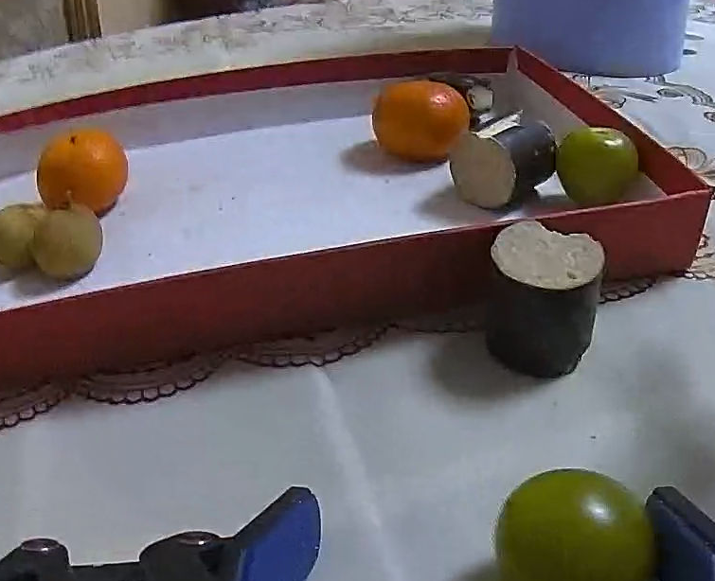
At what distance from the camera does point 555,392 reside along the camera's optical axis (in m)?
0.198

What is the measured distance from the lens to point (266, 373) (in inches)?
8.43

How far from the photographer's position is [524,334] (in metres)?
0.198

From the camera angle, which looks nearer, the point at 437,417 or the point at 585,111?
the point at 437,417

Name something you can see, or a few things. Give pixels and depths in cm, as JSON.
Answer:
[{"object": "red tray", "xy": [263, 308], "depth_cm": 21.2}, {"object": "green fruit", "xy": [573, 549], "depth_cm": 11.4}]

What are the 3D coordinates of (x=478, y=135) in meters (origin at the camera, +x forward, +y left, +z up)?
(0.271, -0.046, 0.061)

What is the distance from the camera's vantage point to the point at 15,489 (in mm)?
179

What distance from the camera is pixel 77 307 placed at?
0.639 feet

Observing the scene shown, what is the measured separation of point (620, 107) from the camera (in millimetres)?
387

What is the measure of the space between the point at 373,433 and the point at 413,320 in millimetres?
50

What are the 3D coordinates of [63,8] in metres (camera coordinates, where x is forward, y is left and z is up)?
(0.981, 0.472, 0.435)

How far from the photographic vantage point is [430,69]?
37.5cm

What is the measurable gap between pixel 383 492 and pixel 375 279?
68 mm

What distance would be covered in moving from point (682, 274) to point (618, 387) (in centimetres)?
7.3

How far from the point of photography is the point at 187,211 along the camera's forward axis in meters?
0.302

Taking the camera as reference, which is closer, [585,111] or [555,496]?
[555,496]

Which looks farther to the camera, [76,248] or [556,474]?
[76,248]

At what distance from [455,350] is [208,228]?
4.86 inches
